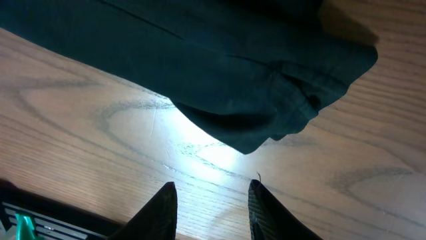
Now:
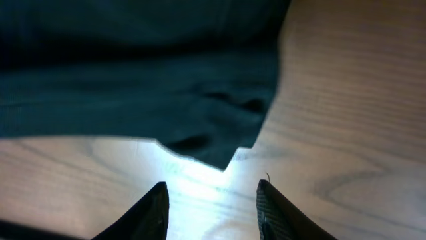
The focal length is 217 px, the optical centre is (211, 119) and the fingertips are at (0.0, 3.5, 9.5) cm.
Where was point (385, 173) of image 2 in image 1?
[411, 170]
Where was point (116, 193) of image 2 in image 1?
[130, 170]
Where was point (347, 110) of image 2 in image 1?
[382, 100]
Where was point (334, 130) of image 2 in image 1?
[363, 121]
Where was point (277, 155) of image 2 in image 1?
[299, 142]
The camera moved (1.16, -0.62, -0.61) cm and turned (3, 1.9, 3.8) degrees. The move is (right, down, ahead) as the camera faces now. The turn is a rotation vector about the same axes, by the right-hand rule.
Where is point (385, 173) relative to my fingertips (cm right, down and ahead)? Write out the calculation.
Match in image 1: (411, 170)
Lens distortion: small
Corrected for the turn = (411, 170) rotated by (-3, -1.9, -3.8) degrees = (404, 167)
Shift in x = 404 - 385 = 19 px
Pixels from centre = 404 - 211 = 193 px
Depth = (focal length * move right - pixels from centre * move ahead) / shift = (217 * 1.16 - 193 * (-0.61)) / 19 = (251.72 - (-117.73)) / 19 = 369.45 / 19 = 19.4 cm
Right of the camera ≈ 15.8 cm
Down from the camera ≈ 5.0 cm
Offset = (right, down, depth) - fingertips = (15.8, 5.0, 19.4) - (0.0, 3.5, 9.5) = (15.8, 1.5, 9.9) cm
Would the fingertips close on that exact spot? no
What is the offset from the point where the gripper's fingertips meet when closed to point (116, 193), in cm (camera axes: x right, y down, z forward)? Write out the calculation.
Match in image 1: (130, 170)
Lens distortion: small
Corrected for the turn = (130, 170) rotated by (-3, -1.9, -3.8) degrees = (125, 189)
Shift in x = 125 - 116 = 9 px, too small to triangulate
Estimated depth ≈ 24.0 cm
Right of the camera = (x - centre x) * depth / focal length = (116 - 211) * 24.0 / 217 = -10.5 cm
Down from the camera = (y - centre y) * depth / focal length = (193 - 119) * 24.0 / 217 = 8.2 cm
Offset = (right, down, depth) - fingertips = (-10.5, 8.2, 24.0) - (0.0, 3.5, 9.5) = (-10.5, 4.7, 14.5) cm
Would the fingertips close on that exact spot? no
